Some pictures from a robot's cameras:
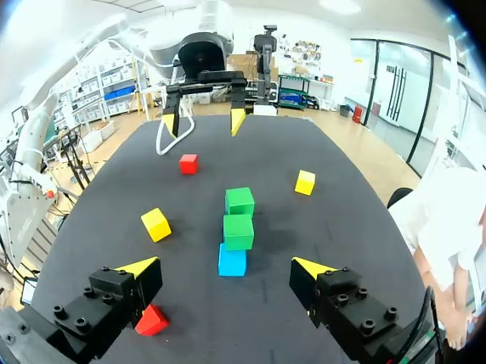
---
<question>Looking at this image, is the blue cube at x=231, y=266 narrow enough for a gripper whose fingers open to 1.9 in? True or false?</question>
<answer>true</answer>
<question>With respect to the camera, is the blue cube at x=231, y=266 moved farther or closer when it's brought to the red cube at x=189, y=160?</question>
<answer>farther</answer>
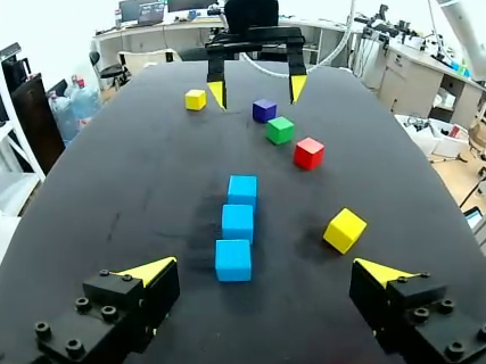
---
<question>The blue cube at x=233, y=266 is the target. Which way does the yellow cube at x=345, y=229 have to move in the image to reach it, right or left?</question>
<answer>left</answer>
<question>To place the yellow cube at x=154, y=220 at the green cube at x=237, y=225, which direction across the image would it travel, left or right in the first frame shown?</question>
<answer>right</answer>
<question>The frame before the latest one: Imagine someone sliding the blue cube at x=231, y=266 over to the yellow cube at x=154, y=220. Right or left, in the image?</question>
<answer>left</answer>
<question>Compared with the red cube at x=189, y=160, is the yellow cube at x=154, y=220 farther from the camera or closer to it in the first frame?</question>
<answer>closer</answer>
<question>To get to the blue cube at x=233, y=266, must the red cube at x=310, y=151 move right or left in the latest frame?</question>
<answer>left</answer>
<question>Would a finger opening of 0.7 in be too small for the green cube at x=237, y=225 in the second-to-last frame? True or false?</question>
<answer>true</answer>
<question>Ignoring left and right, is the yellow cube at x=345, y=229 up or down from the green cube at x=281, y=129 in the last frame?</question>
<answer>down</answer>
